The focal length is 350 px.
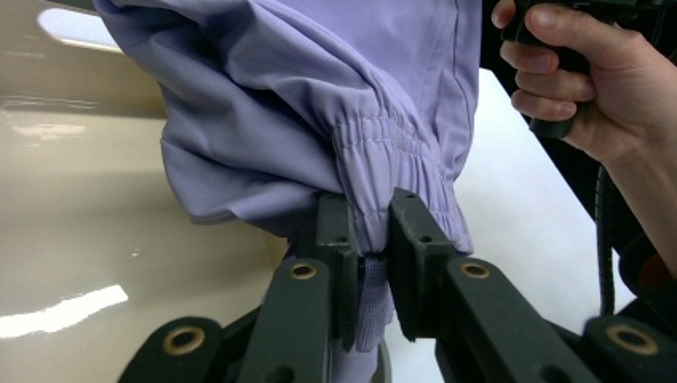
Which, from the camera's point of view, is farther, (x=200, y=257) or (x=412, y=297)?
(x=200, y=257)

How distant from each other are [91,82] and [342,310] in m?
0.259

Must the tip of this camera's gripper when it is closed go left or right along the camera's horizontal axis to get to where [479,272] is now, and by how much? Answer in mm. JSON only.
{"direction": "right", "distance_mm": 19}

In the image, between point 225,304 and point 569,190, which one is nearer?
point 225,304

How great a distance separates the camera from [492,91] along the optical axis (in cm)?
71.1

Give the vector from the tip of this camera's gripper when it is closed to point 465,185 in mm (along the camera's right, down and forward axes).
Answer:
(165, -15, 363)

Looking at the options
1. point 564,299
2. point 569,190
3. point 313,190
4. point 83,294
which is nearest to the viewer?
point 313,190

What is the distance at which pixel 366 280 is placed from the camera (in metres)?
0.094

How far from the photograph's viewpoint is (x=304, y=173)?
99 mm

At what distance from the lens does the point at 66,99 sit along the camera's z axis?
24.1 centimetres

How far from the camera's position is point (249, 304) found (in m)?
0.244

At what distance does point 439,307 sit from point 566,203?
0.667 meters

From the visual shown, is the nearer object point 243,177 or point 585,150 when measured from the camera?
point 243,177

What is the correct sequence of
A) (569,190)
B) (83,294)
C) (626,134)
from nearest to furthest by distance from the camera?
(83,294) < (626,134) < (569,190)

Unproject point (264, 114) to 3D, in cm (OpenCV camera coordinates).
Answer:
(-2.1, -2.2, 9.9)

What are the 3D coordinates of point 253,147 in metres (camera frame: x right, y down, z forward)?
(-0.024, -0.012, 0.097)

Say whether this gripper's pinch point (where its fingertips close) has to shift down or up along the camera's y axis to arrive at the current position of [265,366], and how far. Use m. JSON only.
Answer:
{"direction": "down", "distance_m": 0.017}

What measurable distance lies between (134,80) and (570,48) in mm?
297

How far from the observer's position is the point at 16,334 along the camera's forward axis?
0.176 meters

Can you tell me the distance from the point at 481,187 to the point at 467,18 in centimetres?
36.3

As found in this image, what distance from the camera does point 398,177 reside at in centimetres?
10.7

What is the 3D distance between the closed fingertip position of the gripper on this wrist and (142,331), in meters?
0.172

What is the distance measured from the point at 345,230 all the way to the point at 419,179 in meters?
0.041

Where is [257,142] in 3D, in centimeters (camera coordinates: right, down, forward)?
(-2.3, -1.4, 9.7)

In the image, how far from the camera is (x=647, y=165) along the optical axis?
229mm

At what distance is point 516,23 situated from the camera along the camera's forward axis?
0.766 feet

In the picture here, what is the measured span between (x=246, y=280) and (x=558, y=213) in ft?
1.802
